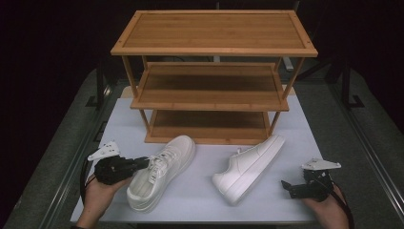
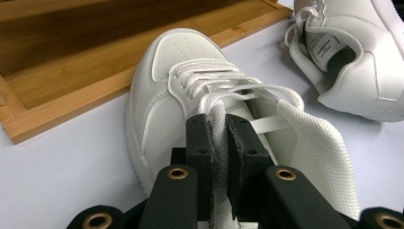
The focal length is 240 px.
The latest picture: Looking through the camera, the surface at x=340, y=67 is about 11.7in away.
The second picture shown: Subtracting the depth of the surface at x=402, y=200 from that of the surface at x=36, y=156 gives -2.1in.
